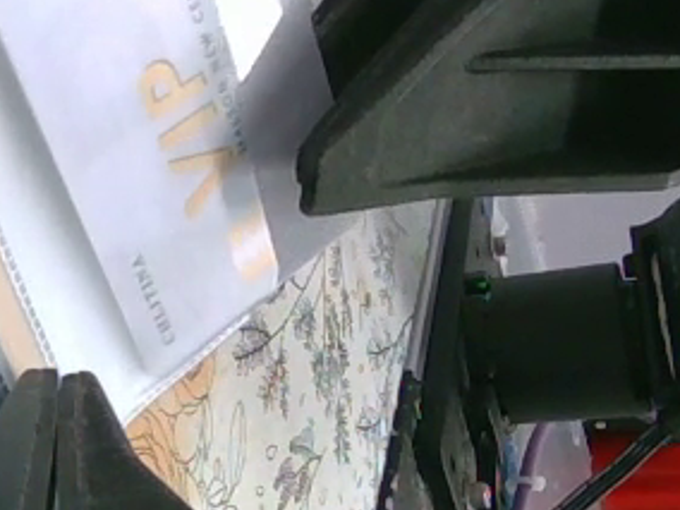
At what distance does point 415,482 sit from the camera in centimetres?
37.0

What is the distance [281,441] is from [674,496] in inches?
26.65

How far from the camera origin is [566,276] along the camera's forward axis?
451 mm

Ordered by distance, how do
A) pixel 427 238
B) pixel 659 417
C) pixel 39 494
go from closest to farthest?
1. pixel 39 494
2. pixel 659 417
3. pixel 427 238

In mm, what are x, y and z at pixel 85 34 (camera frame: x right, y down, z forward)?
(-36, -31, 142)

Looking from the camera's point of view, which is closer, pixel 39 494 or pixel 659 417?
pixel 39 494

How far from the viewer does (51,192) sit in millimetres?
142

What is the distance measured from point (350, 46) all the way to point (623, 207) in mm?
611

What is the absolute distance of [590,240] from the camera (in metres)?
0.787

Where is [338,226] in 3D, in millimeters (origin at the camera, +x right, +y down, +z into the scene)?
(-1, -5, 195)

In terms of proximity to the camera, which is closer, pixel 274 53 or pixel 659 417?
pixel 274 53

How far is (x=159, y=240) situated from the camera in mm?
160

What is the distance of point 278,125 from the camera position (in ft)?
0.577

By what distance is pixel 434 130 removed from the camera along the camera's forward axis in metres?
0.182

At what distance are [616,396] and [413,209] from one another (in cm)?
10.5

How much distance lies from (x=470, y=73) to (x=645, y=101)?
42mm

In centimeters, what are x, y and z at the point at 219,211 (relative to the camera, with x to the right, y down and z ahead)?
(-2.0, -0.7, 16.9)

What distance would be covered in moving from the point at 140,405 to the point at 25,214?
0.041 metres

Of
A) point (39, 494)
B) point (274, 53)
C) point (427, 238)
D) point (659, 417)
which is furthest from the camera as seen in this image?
point (427, 238)

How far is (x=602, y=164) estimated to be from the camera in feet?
0.677

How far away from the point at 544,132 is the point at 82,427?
0.119 metres

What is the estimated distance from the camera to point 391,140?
0.580ft
